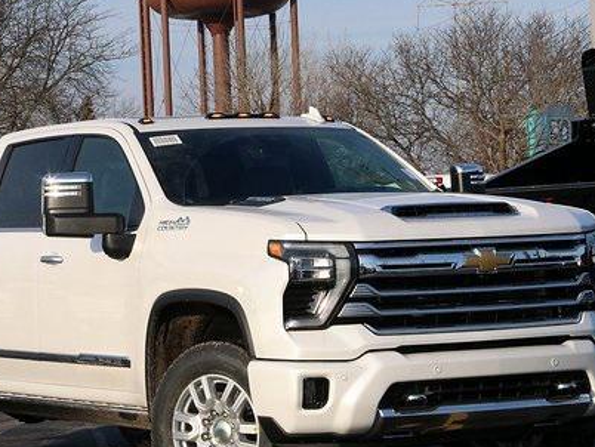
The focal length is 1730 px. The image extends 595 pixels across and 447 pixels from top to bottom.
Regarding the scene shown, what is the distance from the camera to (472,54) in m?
58.7

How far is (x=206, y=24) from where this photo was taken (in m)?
60.2

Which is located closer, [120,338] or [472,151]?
[120,338]

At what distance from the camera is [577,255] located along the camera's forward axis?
7.99 metres

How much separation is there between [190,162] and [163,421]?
1.49m

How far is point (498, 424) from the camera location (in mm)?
7597

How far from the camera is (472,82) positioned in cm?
5784

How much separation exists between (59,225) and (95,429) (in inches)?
156

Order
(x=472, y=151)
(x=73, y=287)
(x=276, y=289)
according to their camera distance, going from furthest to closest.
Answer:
1. (x=472, y=151)
2. (x=73, y=287)
3. (x=276, y=289)

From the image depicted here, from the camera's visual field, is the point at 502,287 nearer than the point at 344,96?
Yes

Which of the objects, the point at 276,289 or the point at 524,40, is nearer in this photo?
the point at 276,289

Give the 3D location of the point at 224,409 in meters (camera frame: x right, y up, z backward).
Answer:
(-0.33, -0.84, -7.82)

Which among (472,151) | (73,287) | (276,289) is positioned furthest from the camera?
(472,151)

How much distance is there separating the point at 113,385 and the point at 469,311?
1987 millimetres

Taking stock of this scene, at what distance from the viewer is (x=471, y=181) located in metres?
9.35

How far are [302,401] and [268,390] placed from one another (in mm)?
179

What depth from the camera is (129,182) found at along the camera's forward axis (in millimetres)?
8819

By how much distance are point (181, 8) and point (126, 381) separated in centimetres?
5024

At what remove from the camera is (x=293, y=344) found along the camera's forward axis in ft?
24.1

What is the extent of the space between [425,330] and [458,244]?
1.37ft

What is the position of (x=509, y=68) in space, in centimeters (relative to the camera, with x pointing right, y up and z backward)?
(705, 514, -5757)

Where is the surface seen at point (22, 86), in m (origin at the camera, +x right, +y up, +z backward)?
(-9.90, 4.94, -61.93)

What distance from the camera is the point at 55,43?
206 feet
